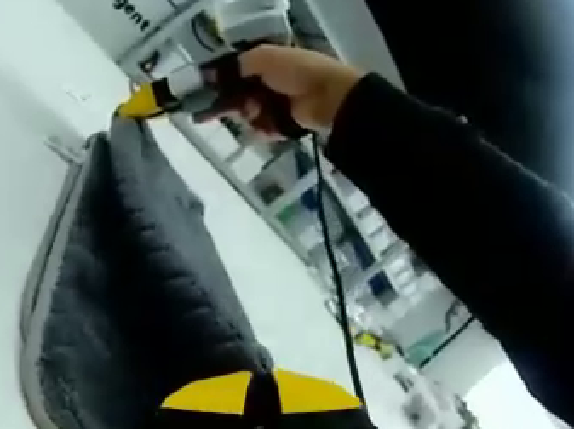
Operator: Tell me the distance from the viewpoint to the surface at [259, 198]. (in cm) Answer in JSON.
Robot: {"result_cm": 282.0}
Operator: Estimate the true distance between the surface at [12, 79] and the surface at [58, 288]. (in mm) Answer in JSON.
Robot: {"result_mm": 237}
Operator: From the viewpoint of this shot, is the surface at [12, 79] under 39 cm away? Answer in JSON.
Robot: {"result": true}
